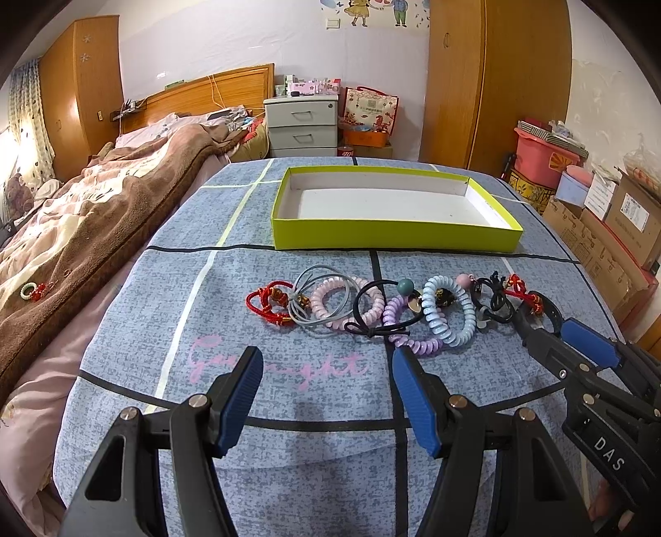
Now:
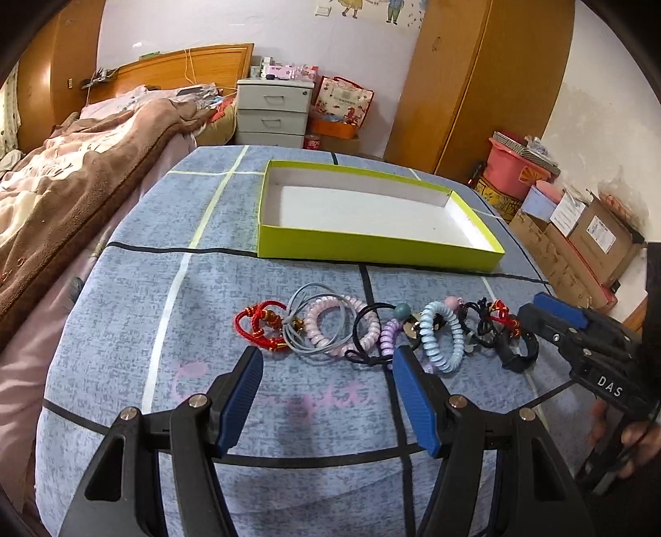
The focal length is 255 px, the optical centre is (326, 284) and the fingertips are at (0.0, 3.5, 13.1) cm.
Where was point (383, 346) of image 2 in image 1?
[385, 319]
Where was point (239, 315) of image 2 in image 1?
[251, 294]
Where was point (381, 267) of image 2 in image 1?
[392, 252]
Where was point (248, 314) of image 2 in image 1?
[259, 294]
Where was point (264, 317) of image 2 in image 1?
[271, 294]
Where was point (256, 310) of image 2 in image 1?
[265, 289]
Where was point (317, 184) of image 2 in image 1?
[336, 185]
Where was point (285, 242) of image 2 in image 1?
[298, 233]
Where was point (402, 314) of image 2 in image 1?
[405, 288]
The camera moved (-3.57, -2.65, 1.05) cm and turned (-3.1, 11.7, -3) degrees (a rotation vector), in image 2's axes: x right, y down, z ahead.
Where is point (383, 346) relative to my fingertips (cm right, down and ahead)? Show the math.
Match in image 1: (385, 319)
Lens distortion: small
Without the rotation = (385, 319) rotated by (3.1, -11.7, 3) degrees = (330, 306)
Disparity in x = 330 − 383 = -53 px
Pixels from centre = 330 − 326 = 4 px
Depth = (focal length × move right − pixels from centre × move ahead) / disparity = (255 × (-3.57) − 4 × 1.05) / (-53) = (-910.35 − 4.2) / (-53) = -914.55 / (-53) = 17.3 cm
Right of the camera ≈ 4.0 cm
Down from the camera ≈ 4.4 cm
Offset = (right, down, depth) − fingertips = (4.0, 4.4, 17.3) − (0.0, 3.5, 13.1) = (4.0, 0.9, 4.2) cm
Between the fingers? no
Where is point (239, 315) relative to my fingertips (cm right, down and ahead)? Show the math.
Match in image 1: (251, 294)
Lens distortion: small
Without the rotation = (251, 294) rotated by (3.1, -11.7, 3) degrees = (190, 275)
Disparity in x = 190 − 239 = -49 px
Pixels from centre = 190 − 326 = -136 px
Depth = (focal length × move right − pixels from centre × move ahead) / disparity = (255 × (-3.57) − (-136) × 1.05) / (-49) = (-910.35 − (-142.8)) / (-49) = -767.55 / (-49) = 15.7 cm
Right of the camera ≈ -5.6 cm
Down from the camera ≈ 2.0 cm
Offset = (right, down, depth) − fingertips = (-5.6, 2.0, 15.7) − (0.0, 3.5, 13.1) = (-5.6, -1.5, 2.6) cm
Between the fingers? no
